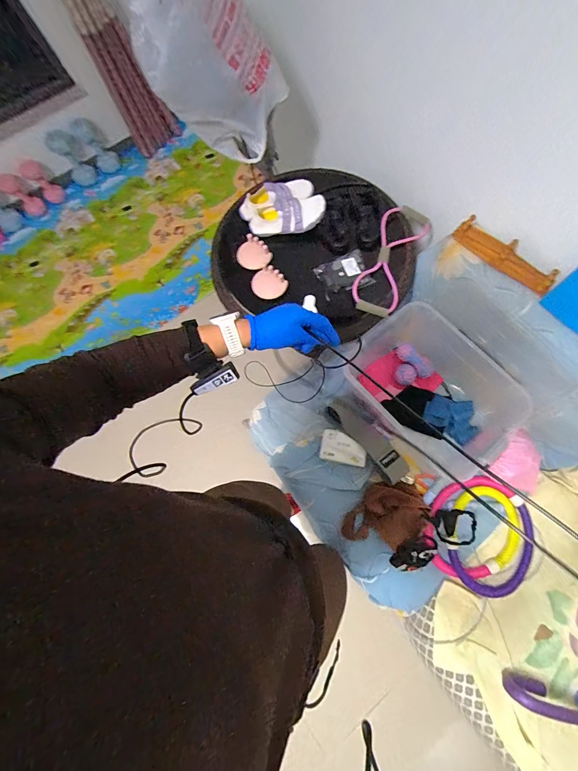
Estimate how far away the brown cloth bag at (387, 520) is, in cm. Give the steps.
Endpoints: (343, 518), (428, 518)
Real size ~ 25.7 cm
Apparent size = 428 - 343 = 85 px
Focal length ~ 320 px
Distance = focal length * real size / apparent size = 320 * 25.7 / 85 = 96.8 cm
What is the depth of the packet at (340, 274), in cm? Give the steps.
Endpoints: (316, 277), (363, 256)
Real size ~ 15.7 cm
Apparent size = sqrt((363 - 316)**2 + (277 - 256)**2) = 51 px
Distance = focal length * real size / apparent size = 320 * 15.7 / 51 = 98.5 cm
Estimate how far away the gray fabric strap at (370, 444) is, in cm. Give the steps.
Endpoints: (332, 401), (408, 480)
Real size ~ 35.7 cm
Apparent size = sqrt((408 - 332)**2 + (480 - 401)**2) = 110 px
Distance = focal length * real size / apparent size = 320 * 35.7 / 110 = 103.9 cm
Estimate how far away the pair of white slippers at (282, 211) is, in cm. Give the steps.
Endpoints: (239, 212), (326, 203)
Real size ~ 27.4 cm
Apparent size = sqrt((326 - 239)**2 + (212 - 203)**2) = 87 px
Distance = focal length * real size / apparent size = 320 * 27.4 / 87 = 100.8 cm
